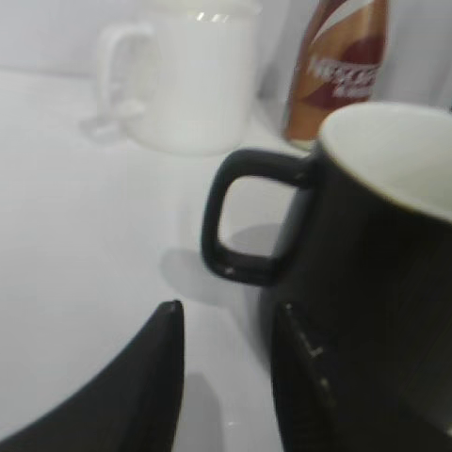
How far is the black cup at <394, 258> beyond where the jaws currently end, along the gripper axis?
0.3 in
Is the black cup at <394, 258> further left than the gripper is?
no
